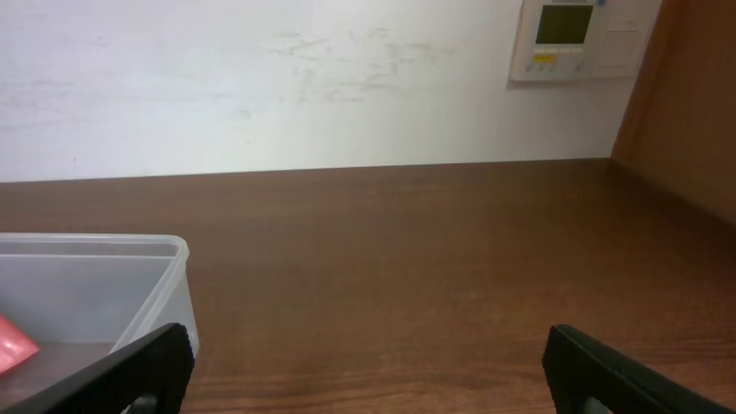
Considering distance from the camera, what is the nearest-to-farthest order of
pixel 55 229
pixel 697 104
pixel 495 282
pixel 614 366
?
pixel 614 366
pixel 495 282
pixel 55 229
pixel 697 104

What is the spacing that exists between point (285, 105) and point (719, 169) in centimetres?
62.5

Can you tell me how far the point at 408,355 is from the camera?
0.30 m

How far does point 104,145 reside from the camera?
1.842ft

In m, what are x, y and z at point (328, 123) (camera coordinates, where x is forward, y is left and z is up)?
(0.596, 0.058, 0.131)

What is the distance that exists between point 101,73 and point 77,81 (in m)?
0.04

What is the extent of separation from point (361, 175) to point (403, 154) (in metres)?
0.09

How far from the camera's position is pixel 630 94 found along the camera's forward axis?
2.114 feet

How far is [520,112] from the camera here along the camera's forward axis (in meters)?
0.63

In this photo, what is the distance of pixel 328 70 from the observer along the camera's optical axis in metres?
0.56

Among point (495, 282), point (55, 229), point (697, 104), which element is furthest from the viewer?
point (697, 104)

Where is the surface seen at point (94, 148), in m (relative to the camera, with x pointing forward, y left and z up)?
(0.561, 0.409, 0.086)

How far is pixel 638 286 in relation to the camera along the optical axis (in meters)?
0.38

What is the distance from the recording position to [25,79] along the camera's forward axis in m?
0.51

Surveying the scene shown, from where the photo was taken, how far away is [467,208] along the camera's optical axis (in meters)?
0.51

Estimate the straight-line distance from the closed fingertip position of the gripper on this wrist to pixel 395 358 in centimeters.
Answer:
22.3

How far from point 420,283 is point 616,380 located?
1.027 ft

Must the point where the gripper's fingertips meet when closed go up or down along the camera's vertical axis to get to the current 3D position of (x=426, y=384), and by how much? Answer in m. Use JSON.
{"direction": "down", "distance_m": 0.099}

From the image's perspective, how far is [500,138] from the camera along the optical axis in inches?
25.63

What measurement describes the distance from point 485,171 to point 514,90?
0.14m

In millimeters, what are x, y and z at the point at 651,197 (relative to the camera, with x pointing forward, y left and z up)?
(550, -426, 13)

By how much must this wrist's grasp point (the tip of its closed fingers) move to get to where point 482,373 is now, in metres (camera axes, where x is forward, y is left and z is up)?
(0.192, -0.091, -0.094)

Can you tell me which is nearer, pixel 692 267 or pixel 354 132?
pixel 692 267

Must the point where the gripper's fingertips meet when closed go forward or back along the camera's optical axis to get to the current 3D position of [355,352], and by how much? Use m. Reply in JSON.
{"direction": "forward", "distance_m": 0.209}

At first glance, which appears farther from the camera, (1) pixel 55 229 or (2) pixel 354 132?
(2) pixel 354 132

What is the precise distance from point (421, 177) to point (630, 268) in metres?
0.30

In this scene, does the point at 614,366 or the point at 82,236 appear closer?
the point at 614,366
